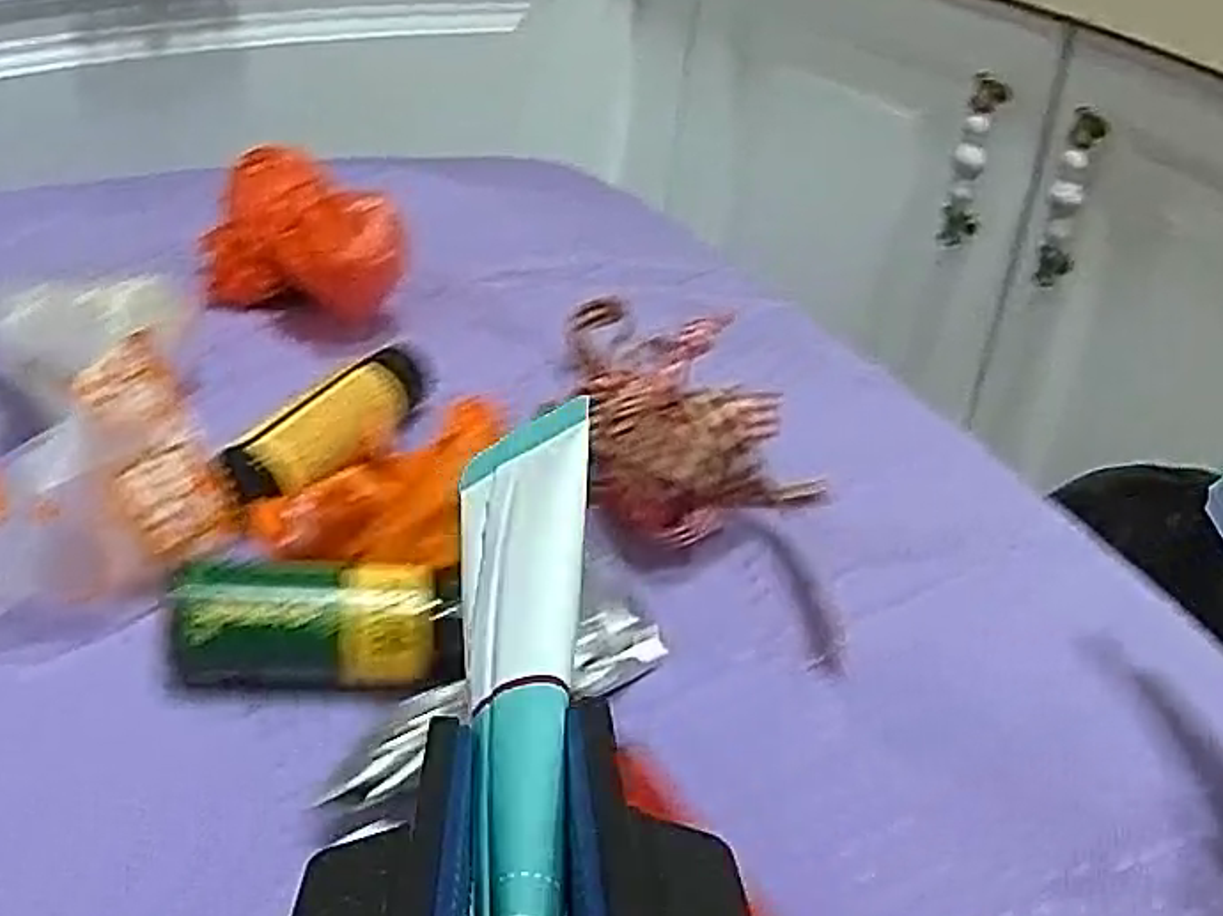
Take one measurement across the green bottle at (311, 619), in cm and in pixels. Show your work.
Physical size ≈ 2.6 cm
Edge pixels: (309, 693), (313, 560)
Apparent size = √((313 − 309)² + (693 − 560)²) = 133 px
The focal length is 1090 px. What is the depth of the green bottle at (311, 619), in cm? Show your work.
Depth = focal length × physical size ÷ apparent size = 1090 × 2.6 ÷ 133 = 21.3 cm
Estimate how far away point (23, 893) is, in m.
0.164
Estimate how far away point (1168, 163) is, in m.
0.543
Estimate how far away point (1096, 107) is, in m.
0.571
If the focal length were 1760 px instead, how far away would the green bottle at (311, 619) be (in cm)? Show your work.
Depth = focal length × physical size ÷ apparent size = 1760 × 2.6 ÷ 133 = 34.4 cm
